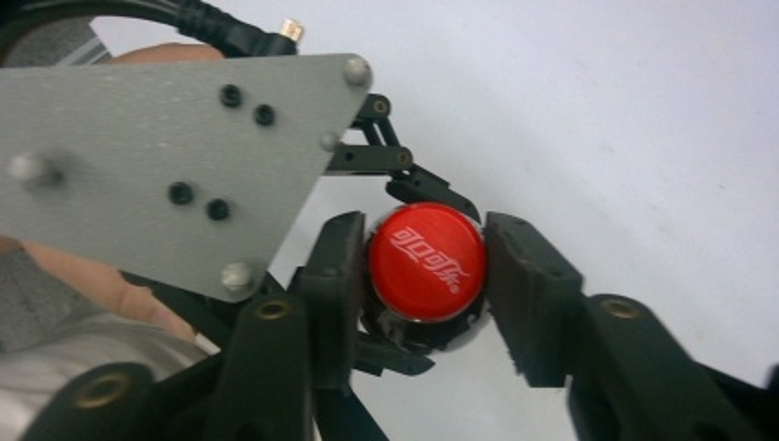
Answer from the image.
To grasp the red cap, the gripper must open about 2.9 cm.
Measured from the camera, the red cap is 9.9 cm away.
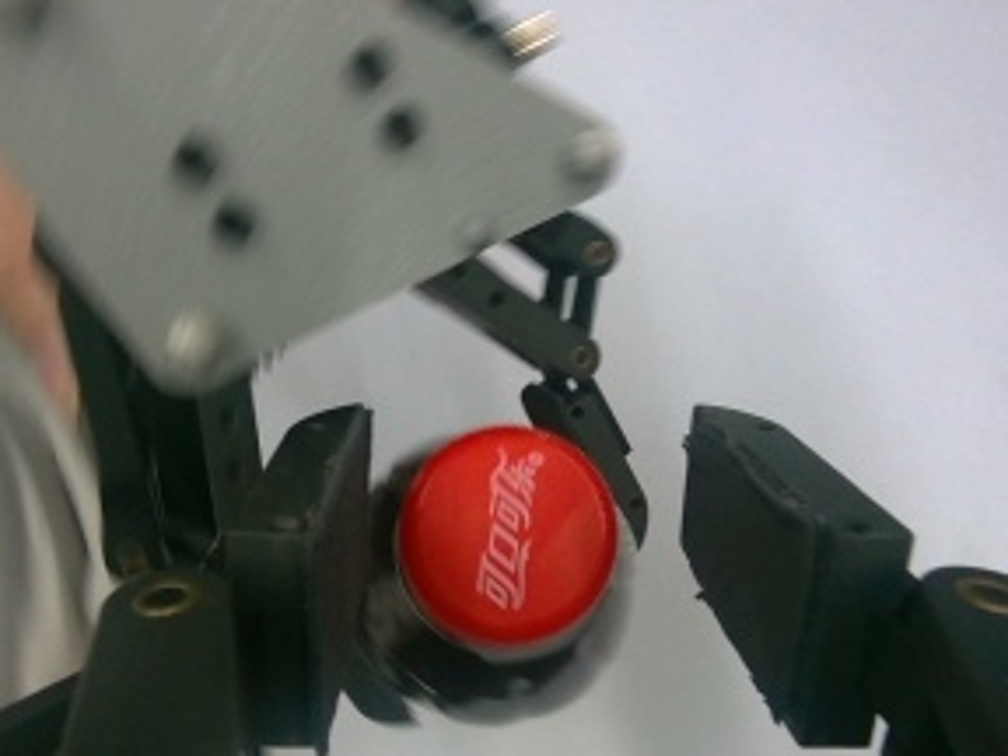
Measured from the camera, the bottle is 9.5 cm away.
